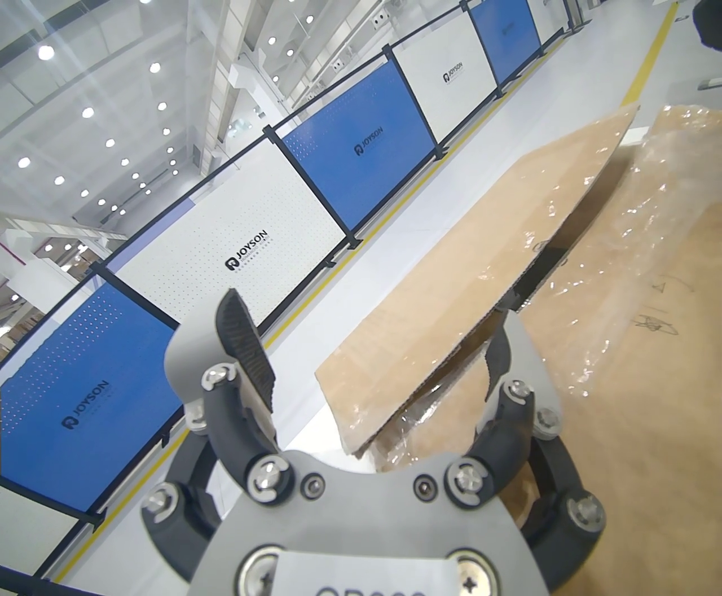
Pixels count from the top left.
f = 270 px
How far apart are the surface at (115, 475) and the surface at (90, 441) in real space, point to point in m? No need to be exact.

0.3 metres.

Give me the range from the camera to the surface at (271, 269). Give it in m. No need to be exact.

2.1 metres.

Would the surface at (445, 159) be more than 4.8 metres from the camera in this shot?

No.

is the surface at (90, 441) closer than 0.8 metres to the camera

No.

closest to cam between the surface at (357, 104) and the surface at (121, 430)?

The surface at (121, 430).

